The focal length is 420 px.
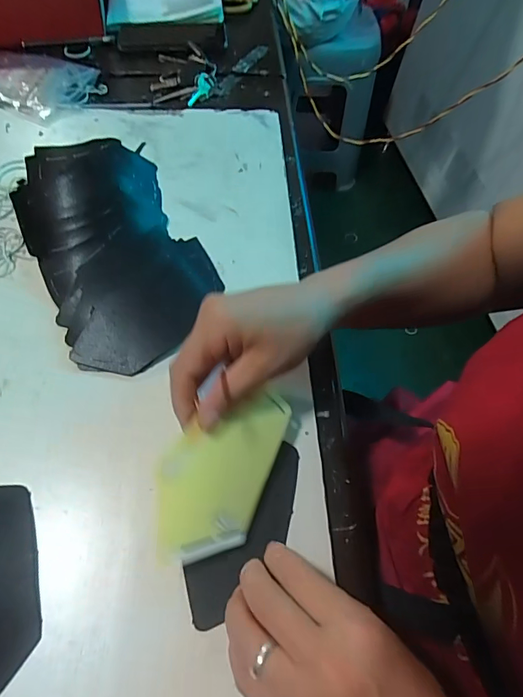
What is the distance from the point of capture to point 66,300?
1.190 ft

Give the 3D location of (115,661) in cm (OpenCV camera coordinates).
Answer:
(-9.0, 19.1, 24.0)

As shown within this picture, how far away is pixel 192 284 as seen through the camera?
37.7 cm

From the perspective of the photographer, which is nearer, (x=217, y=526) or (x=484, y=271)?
(x=217, y=526)

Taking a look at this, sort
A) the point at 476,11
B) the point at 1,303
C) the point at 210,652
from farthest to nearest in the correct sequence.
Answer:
1. the point at 476,11
2. the point at 1,303
3. the point at 210,652

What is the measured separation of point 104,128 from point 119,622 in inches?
21.28

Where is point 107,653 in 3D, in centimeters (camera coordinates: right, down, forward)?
(-9.5, 18.8, 24.1)

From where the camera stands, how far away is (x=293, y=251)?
437 mm

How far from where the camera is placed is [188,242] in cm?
40.7

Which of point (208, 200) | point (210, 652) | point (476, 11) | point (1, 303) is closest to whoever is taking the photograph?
point (210, 652)

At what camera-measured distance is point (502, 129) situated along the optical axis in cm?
115.1

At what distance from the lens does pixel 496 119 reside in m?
1.169

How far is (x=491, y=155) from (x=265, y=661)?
1.311 metres

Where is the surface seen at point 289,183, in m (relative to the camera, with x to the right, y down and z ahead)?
(0.028, -0.188, 0.495)

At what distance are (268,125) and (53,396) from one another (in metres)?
0.430

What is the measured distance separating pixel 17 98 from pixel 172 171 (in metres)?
0.253

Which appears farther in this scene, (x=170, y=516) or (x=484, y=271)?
(x=484, y=271)

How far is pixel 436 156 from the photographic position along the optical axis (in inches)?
56.82

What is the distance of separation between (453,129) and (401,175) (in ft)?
1.174

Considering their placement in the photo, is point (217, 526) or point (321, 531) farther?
point (321, 531)

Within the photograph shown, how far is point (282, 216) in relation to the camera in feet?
1.496

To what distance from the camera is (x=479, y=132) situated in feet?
4.037

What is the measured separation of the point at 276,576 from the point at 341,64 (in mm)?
1496
